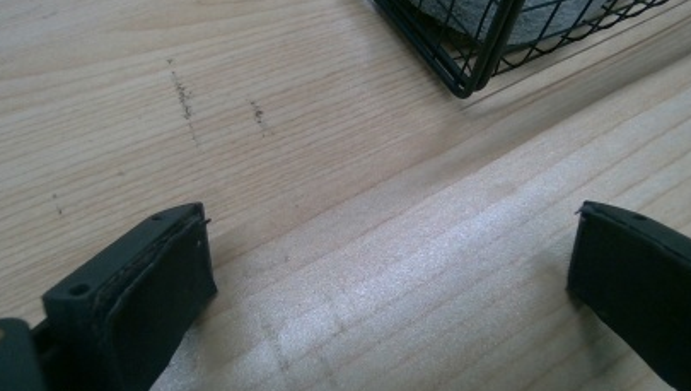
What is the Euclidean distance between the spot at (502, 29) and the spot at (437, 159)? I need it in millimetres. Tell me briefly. Taking depth into account, the spot at (502, 29) and the spot at (437, 159) are 40 mm apart.
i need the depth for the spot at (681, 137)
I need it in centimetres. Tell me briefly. From the viewpoint of this photo, the spot at (681, 137) is 11.7 cm away.
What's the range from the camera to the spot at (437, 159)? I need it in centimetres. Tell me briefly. The camera sees the spot at (437, 159) at a depth of 11.5 cm.
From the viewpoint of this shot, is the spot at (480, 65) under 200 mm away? Yep
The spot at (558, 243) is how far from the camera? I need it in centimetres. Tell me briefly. The distance between the lens and the spot at (558, 243) is 10.3 cm.
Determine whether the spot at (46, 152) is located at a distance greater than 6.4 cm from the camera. Yep
